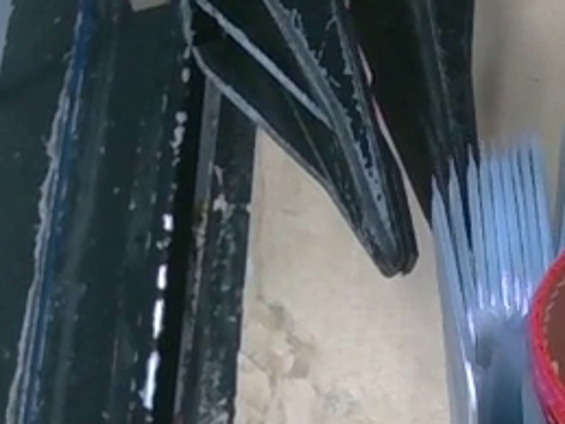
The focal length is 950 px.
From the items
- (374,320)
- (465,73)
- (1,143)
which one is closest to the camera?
(465,73)

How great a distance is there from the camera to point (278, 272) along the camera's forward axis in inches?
12.56

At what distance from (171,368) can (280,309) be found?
0.163 ft

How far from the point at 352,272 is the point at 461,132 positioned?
10.3cm

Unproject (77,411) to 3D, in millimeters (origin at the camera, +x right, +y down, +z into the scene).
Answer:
(-70, 71, 355)

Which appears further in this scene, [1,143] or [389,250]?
[1,143]

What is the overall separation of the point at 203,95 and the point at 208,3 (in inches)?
5.78

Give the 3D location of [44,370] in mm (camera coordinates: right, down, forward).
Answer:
(-85, 59, 373)

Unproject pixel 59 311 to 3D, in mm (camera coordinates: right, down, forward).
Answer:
(-80, 38, 377)

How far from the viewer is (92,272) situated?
373 mm

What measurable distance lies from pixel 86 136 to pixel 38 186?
1.14 inches

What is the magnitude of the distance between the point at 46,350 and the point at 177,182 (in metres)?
0.08

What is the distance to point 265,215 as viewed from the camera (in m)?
0.33

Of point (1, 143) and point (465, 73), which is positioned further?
point (1, 143)

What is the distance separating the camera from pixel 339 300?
29.8 centimetres

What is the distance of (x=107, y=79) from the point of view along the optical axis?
40.2 cm

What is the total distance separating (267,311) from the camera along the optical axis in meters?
0.32

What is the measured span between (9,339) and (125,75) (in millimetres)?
111

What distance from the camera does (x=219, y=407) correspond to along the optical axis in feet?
1.05

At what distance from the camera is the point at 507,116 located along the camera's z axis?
277mm

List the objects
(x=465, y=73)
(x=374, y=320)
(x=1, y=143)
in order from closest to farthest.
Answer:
(x=465, y=73)
(x=374, y=320)
(x=1, y=143)

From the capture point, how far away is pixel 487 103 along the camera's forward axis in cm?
28.3
